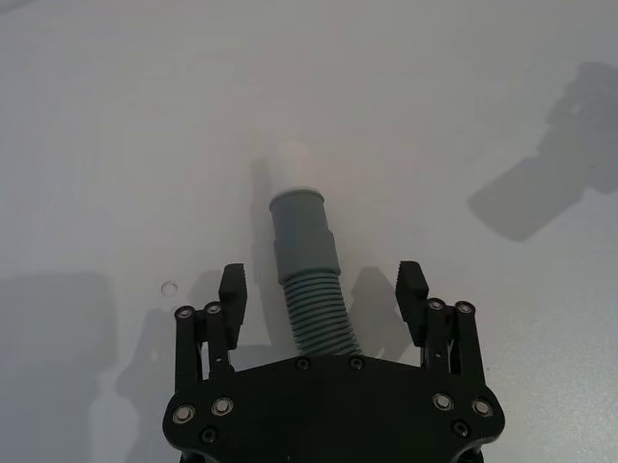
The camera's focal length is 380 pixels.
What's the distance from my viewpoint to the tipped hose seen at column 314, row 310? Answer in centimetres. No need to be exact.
Maybe 16 cm.
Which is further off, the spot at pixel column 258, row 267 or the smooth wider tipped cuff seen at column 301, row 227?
The spot at pixel column 258, row 267 is farther.
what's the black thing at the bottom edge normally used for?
gripping and picking things up
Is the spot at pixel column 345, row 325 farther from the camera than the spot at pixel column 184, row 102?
No.
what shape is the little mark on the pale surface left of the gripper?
a small ring
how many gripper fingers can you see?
there are two gripper fingers.
